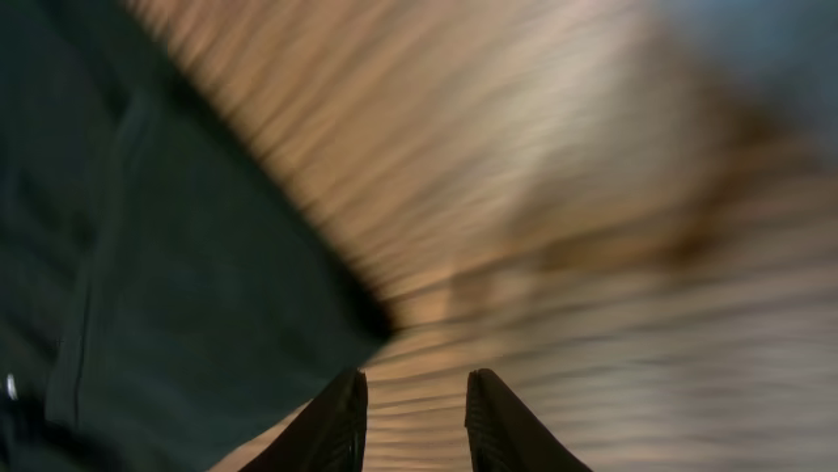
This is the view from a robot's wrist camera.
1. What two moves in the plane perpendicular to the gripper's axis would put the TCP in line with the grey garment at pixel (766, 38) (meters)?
right 0.062 m and up 0.072 m
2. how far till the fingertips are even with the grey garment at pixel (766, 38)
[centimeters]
1.0 cm
